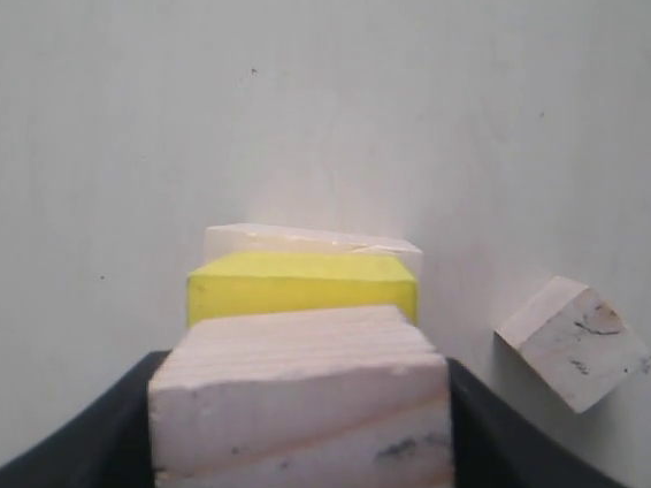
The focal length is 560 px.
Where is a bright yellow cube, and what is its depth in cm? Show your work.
Location: (239, 283)
Endpoints: (187, 289), (416, 286)
Apparent size = sqrt((416 - 187)**2 + (289 - 286)**2) = 229 px
Physical size ~ 6.0 cm
Distance = focal length * physical size / apparent size = 560 * 6.0 / 229 = 14.7 cm
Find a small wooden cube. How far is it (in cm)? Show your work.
Location: (566, 332)
Endpoints: (542, 376), (610, 308)
Apparent size = sqrt((610 - 542)**2 + (376 - 308)**2) = 96 px
Physical size ~ 3.9 cm
Distance = focal length * physical size / apparent size = 560 * 3.9 / 96 = 22.8 cm
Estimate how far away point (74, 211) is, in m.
0.296
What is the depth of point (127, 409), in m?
0.090
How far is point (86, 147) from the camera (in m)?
0.294
